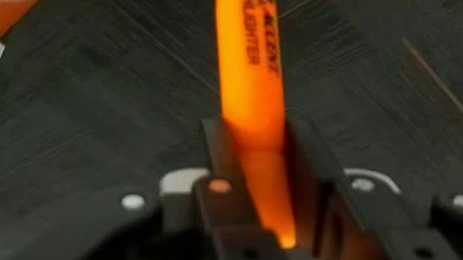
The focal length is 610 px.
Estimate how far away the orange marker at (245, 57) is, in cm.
16.3
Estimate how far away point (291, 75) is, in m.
1.433
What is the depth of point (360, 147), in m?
1.589
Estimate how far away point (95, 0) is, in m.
1.341
